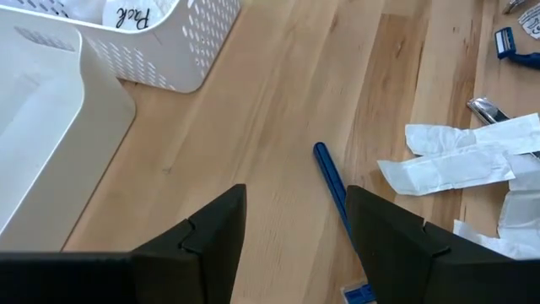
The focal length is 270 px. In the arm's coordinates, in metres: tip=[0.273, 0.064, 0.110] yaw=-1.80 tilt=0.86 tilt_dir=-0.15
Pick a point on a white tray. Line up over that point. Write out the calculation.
White tray: at (38, 127)
Spot straight below the gripper: (299, 247)
Gap right in the picture: about -0.243 m
Gap up in the picture: about 0.114 m
Picture right, in the arm's axes = (cos(yaw), sin(yaw)) = (cos(-1.80), sin(-1.80)) = (-0.227, -0.974)
Picture up, in the arm's axes = (-sin(yaw), cos(yaw)) = (0.974, -0.227)
Move = gap right * picture right + gap up * picture up = -0.243 * (-0.227, -0.974) + 0.114 * (0.974, -0.227) = (0.166, 0.211) m
Goal = tip + move = (0.273, 0.064) + (0.166, 0.211) = (0.439, 0.275) m
Length of the move = sqrt(0.166^2 + 0.211^2) = 0.268 m
Lined up before moving (within 0.02 m)? 0.268 >= 0.02, so no
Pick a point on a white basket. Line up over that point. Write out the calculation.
White basket: at (160, 42)
Spot straight below the gripper: (299, 247)
Gap right in the picture: about -0.088 m
Gap up in the picture: about 0.123 m
Picture right, in the arm's axes = (cos(yaw), sin(yaw)) = (cos(-1.80), sin(-1.80)) = (-0.227, -0.974)
Picture up, in the arm's axes = (-sin(yaw), cos(yaw)) = (0.974, -0.227)
Move = gap right * picture right + gap up * picture up = -0.088 * (-0.227, -0.974) + 0.123 * (0.974, -0.227) = (0.140, 0.058) m
Goal = tip + move = (0.273, 0.064) + (0.140, 0.058) = (0.413, 0.122) m
Length of the move = sqrt(0.140^2 + 0.058^2) = 0.152 m
Lined up before moving (within 0.02 m)? 0.152 >= 0.02, so no
